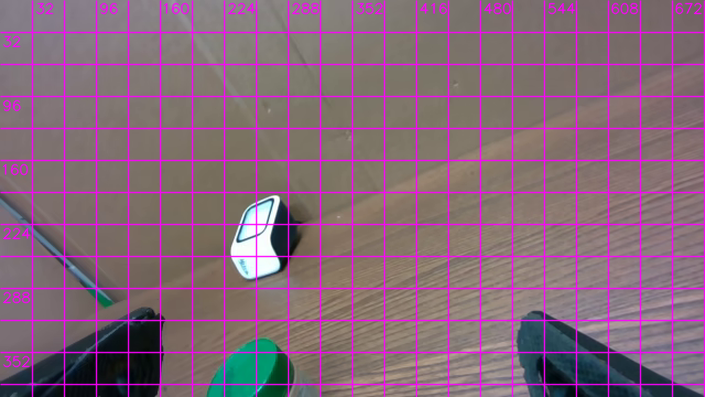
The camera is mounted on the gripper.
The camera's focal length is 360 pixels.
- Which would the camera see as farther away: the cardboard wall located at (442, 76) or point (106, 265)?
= point (106, 265)
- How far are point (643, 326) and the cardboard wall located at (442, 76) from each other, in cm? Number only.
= 41.6
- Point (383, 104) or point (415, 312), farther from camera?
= point (383, 104)
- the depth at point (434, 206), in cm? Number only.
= 51.3
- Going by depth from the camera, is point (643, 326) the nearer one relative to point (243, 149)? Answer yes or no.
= yes
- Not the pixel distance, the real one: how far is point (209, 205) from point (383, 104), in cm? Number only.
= 42.0
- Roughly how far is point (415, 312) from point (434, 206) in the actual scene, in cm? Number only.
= 19.3
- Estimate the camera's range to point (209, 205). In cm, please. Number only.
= 74.7
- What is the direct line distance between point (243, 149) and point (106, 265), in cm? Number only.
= 55.6
